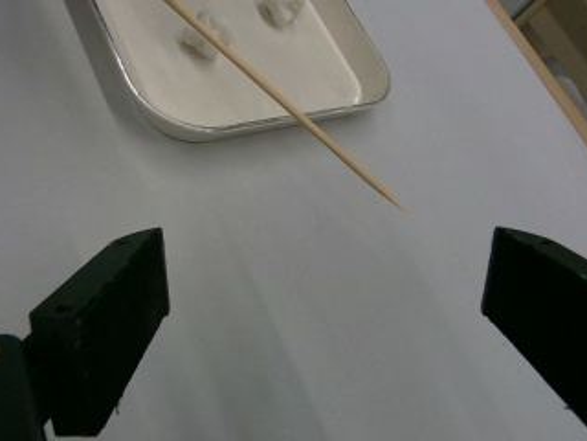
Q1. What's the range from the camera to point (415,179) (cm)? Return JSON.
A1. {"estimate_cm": 23.3}

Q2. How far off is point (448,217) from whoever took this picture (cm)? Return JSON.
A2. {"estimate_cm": 23.1}

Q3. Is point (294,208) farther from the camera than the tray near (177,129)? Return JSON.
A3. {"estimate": true}

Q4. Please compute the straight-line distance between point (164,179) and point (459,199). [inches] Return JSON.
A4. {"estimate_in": 6.8}

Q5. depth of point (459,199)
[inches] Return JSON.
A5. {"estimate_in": 9.6}

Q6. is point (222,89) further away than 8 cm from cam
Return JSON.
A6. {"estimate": true}

